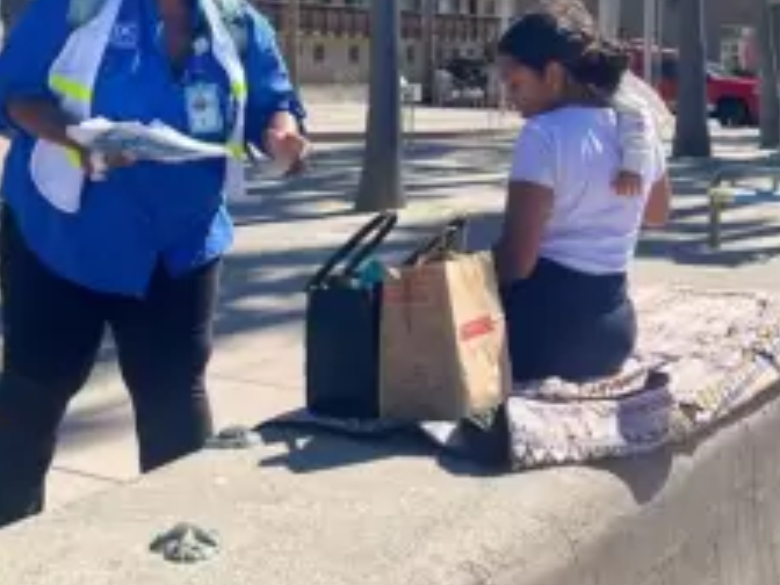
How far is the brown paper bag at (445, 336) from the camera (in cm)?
332.4
